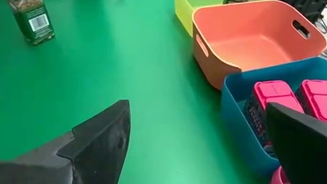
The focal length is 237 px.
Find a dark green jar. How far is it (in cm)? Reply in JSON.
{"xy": [28, 8], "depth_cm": 37.8}
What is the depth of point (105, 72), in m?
0.402
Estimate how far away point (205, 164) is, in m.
0.309
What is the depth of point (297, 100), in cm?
28.5
